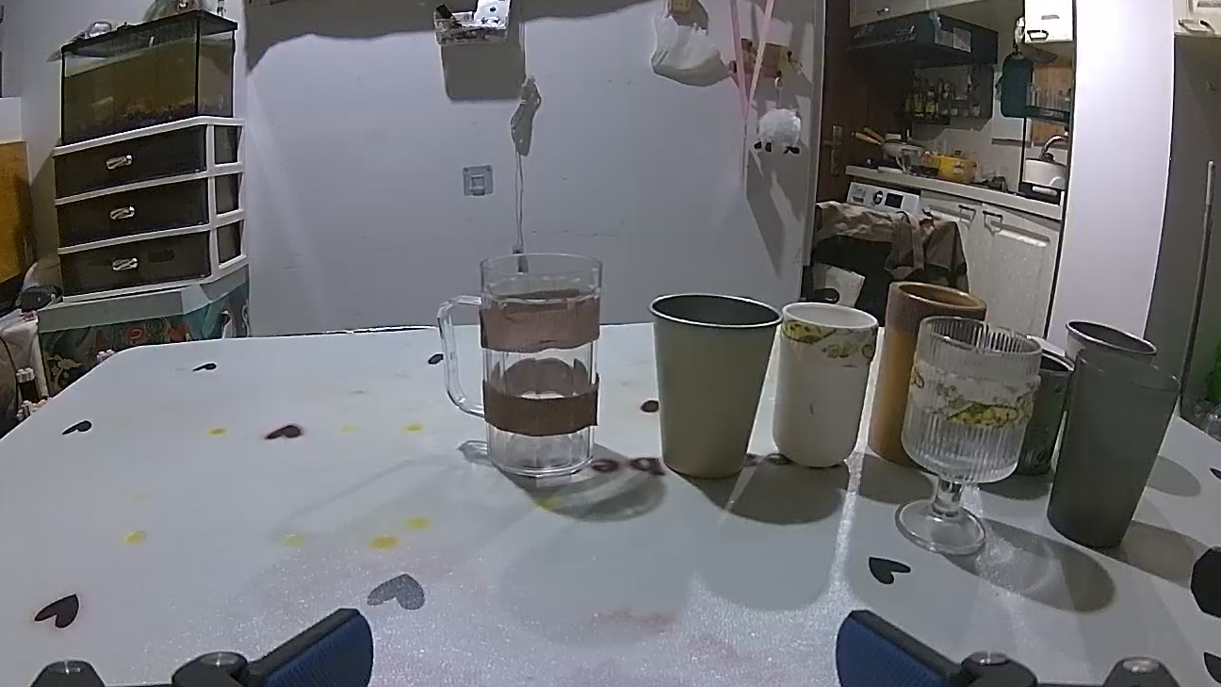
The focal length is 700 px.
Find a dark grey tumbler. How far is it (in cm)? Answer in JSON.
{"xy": [1106, 449], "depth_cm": 33.2}
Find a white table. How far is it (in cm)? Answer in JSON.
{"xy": [230, 519], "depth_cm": 36.6}
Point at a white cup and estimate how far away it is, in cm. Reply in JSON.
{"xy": [823, 384], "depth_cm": 41.5}
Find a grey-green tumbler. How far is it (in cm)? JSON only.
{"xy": [712, 384], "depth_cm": 40.0}
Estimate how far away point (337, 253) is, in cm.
122.4
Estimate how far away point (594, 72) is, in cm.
114.7
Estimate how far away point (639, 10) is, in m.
1.103
